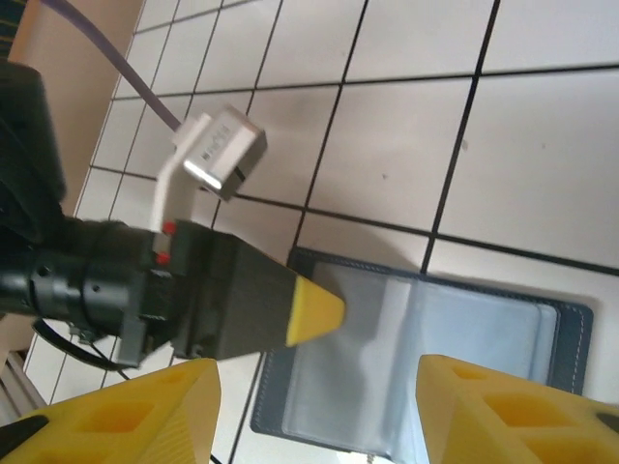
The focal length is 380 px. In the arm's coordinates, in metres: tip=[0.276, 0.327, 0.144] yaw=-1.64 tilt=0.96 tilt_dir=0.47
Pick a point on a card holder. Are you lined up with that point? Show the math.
Card holder: at (338, 391)
Spot straight below the gripper: (471, 366)
Offset right in the picture ≈ -0.079 m
Offset up in the picture ≈ -0.015 m
Picture right, in the arm's axes = (cos(yaw), sin(yaw)) = (cos(-1.64), sin(-1.64)) = (-0.069, -0.998)
Picture up, in the arm's axes = (-sin(yaw), cos(yaw)) = (0.998, -0.069)
Move = offset right × picture right + offset up × picture up = -0.079 × (-0.069, -0.998) + (-0.015) × (0.998, -0.069) = (-0.010, 0.080) m
Target = tip + move = (0.276, 0.327) + (-0.010, 0.080) = (0.266, 0.407) m
Distance to move = √((-0.010)² + 0.080²) = 0.081 m
Lined up (within 0.02 m)? 0.081 ≥ 0.02, so no
